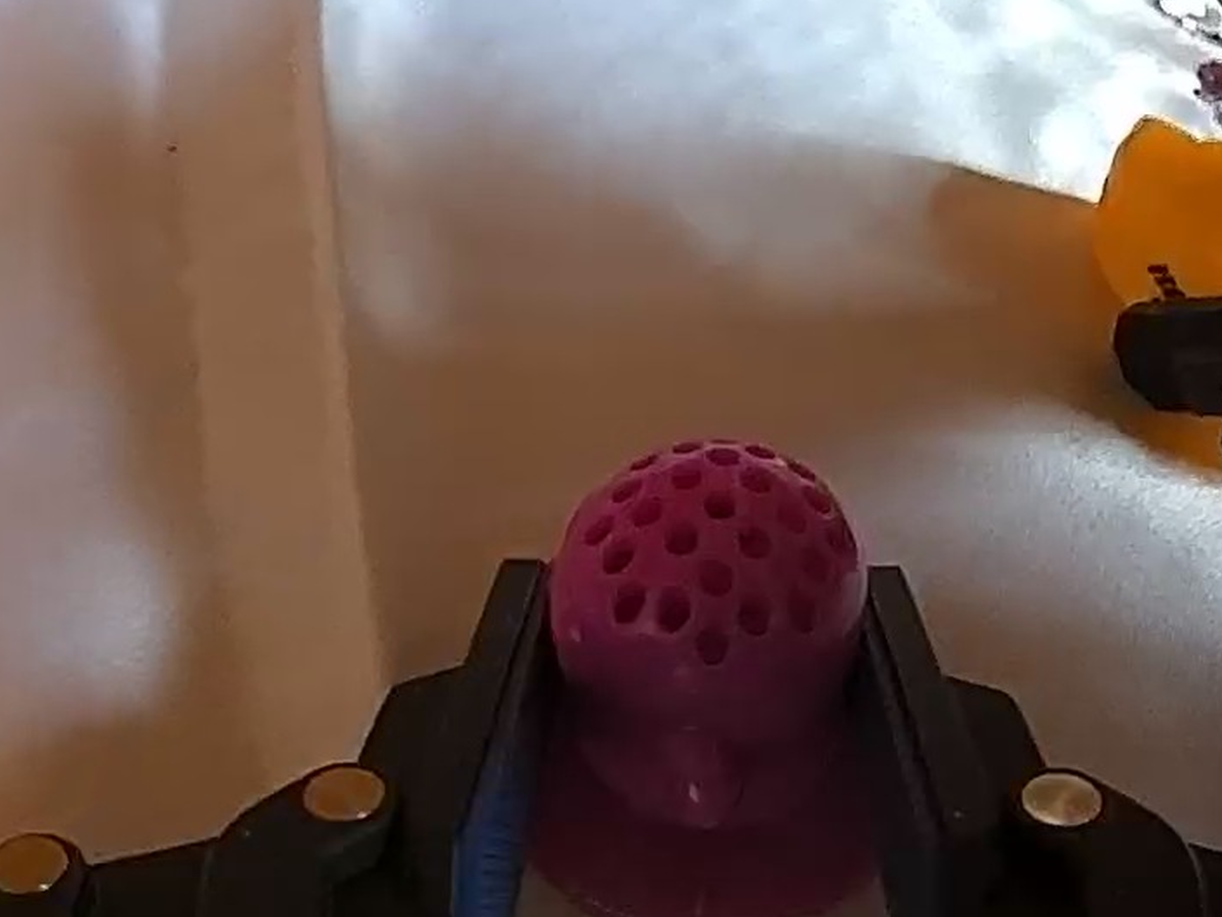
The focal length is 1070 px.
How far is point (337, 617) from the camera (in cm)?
12.9
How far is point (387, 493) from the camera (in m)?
0.142
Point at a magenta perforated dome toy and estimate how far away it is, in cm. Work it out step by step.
Position in the image: (708, 585)
Opposite edges: (565, 690), (843, 690)
Span in the image = 843 - 565 = 278 px
True span ≈ 2.6 cm
Depth = focal length × true span / span in the image = 1070 × 2.6 / 278 = 10.0 cm
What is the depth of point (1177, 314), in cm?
15.0
